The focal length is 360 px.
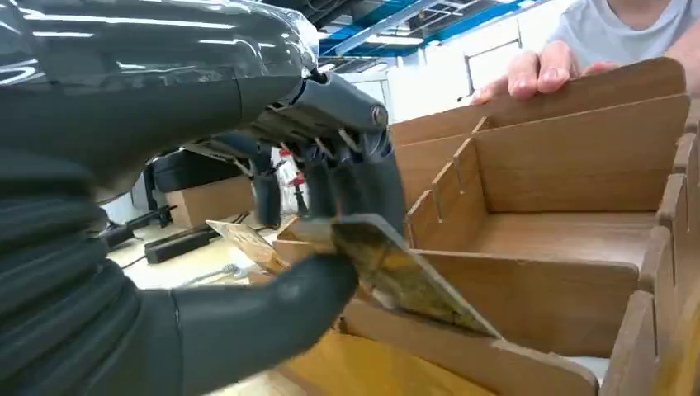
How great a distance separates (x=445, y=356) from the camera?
0.372 ft

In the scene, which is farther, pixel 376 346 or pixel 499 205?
pixel 499 205

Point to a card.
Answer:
(397,276)

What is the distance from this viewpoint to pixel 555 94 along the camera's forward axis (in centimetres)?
19.9

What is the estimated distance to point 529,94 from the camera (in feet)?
0.673

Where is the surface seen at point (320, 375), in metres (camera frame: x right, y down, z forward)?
(-0.018, 0.092, 0.183)

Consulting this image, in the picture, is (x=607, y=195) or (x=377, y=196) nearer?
(x=377, y=196)

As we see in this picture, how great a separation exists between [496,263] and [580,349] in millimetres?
38

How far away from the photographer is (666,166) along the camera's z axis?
0.516ft

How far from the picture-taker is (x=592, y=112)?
171 millimetres

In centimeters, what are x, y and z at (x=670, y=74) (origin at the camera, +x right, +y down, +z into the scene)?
(14.5, -5.8, 16.1)

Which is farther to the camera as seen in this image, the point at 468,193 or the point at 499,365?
the point at 468,193

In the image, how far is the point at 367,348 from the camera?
0.145 metres

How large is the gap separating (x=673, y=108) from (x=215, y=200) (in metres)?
1.046

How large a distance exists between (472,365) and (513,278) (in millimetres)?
36

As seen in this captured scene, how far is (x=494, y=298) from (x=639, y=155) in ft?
0.339

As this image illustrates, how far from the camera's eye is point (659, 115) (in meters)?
0.153

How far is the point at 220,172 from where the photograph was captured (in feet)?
3.487
